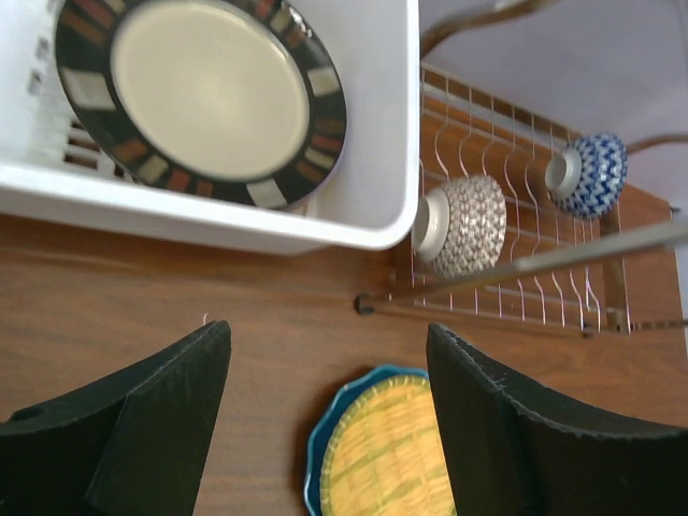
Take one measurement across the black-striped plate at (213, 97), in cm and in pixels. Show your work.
Real size: about 22.1 cm
Opposite edges: (71, 104), (344, 104)
Size in pixels = 344 - 71 = 273 px
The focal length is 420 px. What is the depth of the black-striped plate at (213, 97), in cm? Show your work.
Distance = focal length * real size / size in pixels = 420 * 22.1 / 273 = 34.0 cm
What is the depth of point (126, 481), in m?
0.08
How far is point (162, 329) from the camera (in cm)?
36.4
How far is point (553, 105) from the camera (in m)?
0.58
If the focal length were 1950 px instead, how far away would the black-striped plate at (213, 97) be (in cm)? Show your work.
Distance = focal length * real size / size in pixels = 1950 * 22.1 / 273 = 157.9 cm
